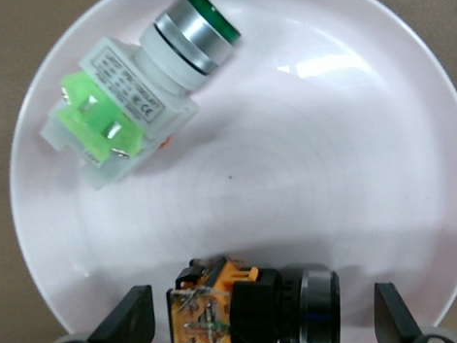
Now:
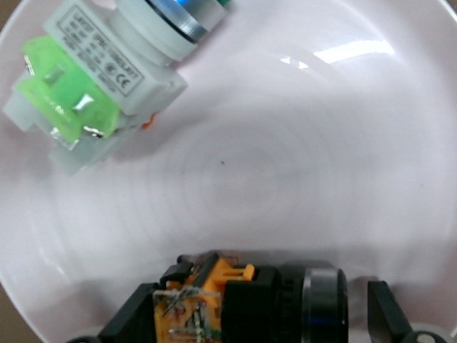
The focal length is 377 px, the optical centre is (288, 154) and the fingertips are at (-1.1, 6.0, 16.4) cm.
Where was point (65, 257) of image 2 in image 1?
[89, 258]
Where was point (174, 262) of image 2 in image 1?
[186, 265]
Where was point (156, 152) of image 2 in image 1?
[171, 167]
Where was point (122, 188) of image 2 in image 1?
[141, 199]
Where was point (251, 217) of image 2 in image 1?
[255, 224]
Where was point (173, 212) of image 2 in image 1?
[185, 220]
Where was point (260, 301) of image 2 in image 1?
[264, 299]
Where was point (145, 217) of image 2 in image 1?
[160, 224]
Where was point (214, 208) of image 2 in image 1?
[222, 217]
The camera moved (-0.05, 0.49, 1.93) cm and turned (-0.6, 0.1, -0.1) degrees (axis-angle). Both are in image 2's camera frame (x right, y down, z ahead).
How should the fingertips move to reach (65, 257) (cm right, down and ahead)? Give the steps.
Match in image 1: (89, 258)
Lens distortion: small
With the camera's turn undone = (89, 258) rotated by (0.6, -0.1, 0.1) degrees = (89, 254)
Shift in x = 89 − 65 = 24 px
Pixels from centre = 89 − 288 = -199 px
Depth = (focal length × move right − pixels from centre × move ahead) ÷ shift = (377 × (-0.05) − (-199) × 1.93) ÷ 24 = (-18.85 − (-384.07)) ÷ 24 = 365.22 ÷ 24 = 15.2 cm
Right of the camera = (x − centre x) × depth ÷ focal length = (65 − 288) × 15.2 ÷ 377 = -9.0 cm
Down from the camera = (y − centre y) × depth ÷ focal length = (257 − 154) × 15.2 ÷ 377 = 4.2 cm
From the fingertips = (right, down, depth) − fingertips = (-9.0, 4.2, 15.2) − (-1.1, 6.0, 16.4) = (-7.9, -1.8, -1.2) cm
Is that point where the fingertips would close? no
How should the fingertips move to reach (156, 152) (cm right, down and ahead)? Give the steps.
Match in image 1: (171, 167)
Lens distortion: small
With the camera's turn undone = (171, 167) rotated by (0.6, -0.1, 0.1) degrees = (170, 163)
Shift in x = 170 − 156 = 14 px
Pixels from centre = 170 − 288 = -118 px
Depth = (focal length × move right − pixels from centre × move ahead) ÷ shift = (377 × (-0.05) − (-118) × 1.93) ÷ 14 = (-18.85 − (-227.74)) ÷ 14 = 208.89 ÷ 14 = 14.9 cm
Right of the camera = (x − centre x) × depth ÷ focal length = (156 − 288) × 14.9 ÷ 377 = -5.2 cm
Down from the camera = (y − centre y) × depth ÷ focal length = (152 − 154) × 14.9 ÷ 377 = -0.1 cm
From the fingertips = (right, down, depth) − fingertips = (-5.2, -0.1, 14.9) − (-1.1, 6.0, 16.4) = (-4.1, -6.1, -1.5) cm
Is that point where the fingertips would close? no
